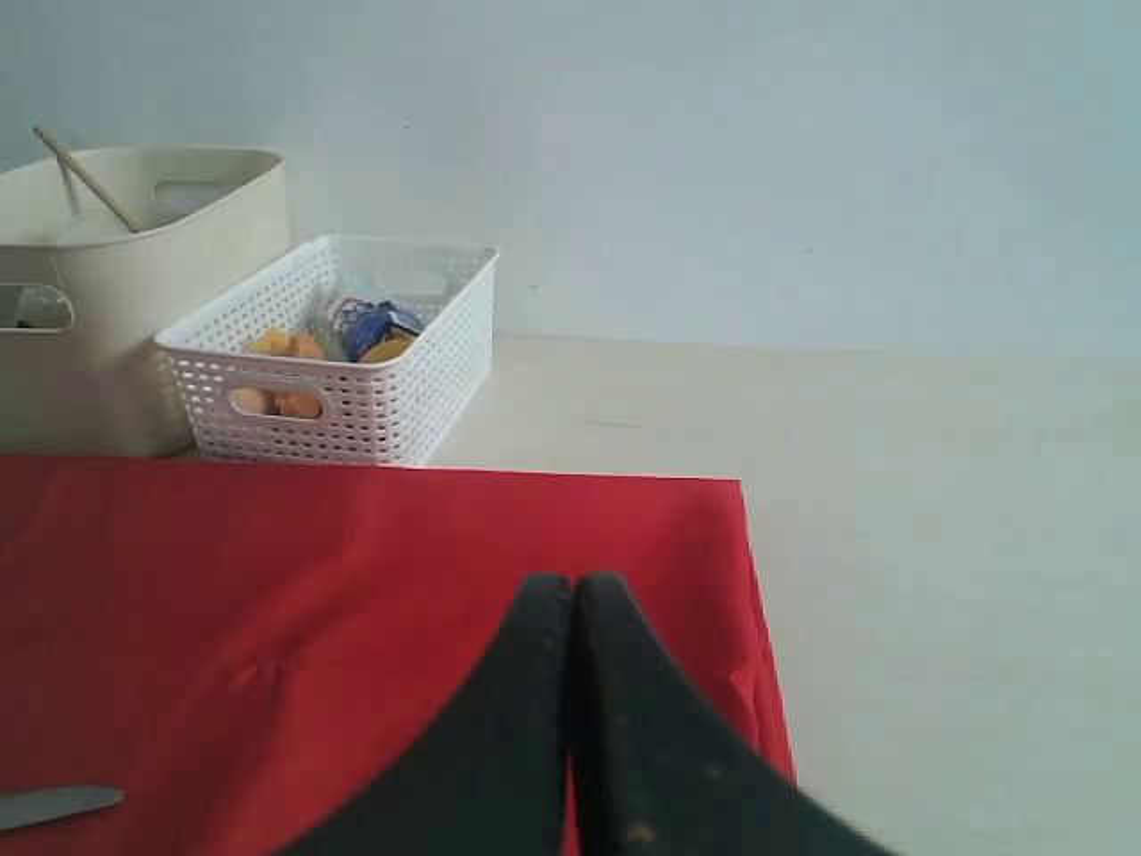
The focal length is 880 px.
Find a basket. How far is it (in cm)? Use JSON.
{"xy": [389, 411], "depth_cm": 48.1}
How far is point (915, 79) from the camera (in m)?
0.571
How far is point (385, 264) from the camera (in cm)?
66.3
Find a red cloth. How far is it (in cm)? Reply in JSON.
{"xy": [232, 637], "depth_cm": 39.4}
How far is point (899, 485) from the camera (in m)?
0.516
